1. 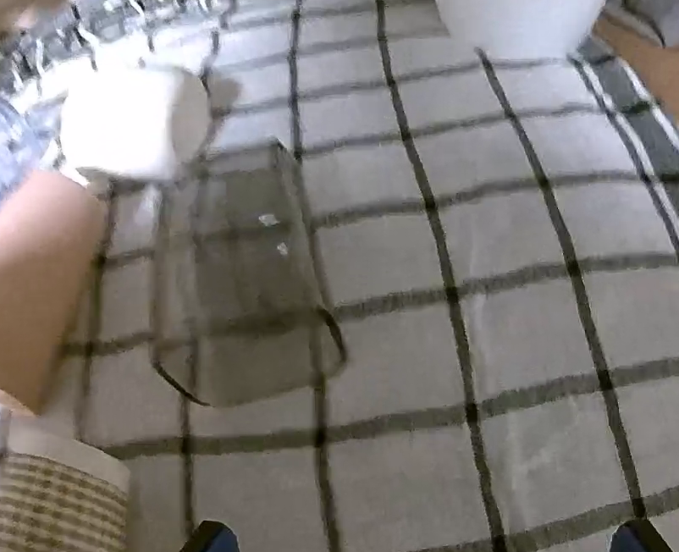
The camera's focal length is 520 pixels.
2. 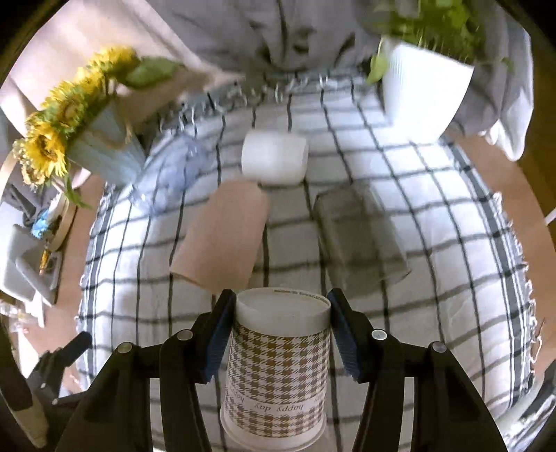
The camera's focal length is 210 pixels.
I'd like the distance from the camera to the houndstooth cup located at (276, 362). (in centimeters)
Approximately 8.1 centimetres.
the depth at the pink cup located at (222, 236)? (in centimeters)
About 17.6 centimetres.
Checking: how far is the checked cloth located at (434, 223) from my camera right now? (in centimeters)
It's about 20.4 centimetres away.
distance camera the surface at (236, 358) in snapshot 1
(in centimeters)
The surface at (236, 358) in snapshot 1 sits about 22.2 centimetres away.
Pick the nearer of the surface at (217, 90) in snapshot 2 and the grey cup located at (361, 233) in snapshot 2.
Closer: the grey cup located at (361, 233) in snapshot 2
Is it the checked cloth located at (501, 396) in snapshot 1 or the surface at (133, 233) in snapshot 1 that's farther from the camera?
The surface at (133, 233) in snapshot 1, it's more distant.
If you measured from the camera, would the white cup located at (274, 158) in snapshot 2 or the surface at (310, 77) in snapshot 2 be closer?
It's the white cup located at (274, 158) in snapshot 2.
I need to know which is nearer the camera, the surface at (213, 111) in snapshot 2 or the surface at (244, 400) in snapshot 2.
It's the surface at (244, 400) in snapshot 2.
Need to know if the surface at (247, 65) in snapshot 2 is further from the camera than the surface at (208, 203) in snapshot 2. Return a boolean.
True
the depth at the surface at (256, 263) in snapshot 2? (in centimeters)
That's 22.7 centimetres.
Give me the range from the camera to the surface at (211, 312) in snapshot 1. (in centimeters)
The camera is 23.7 centimetres from the surface at (211, 312) in snapshot 1.
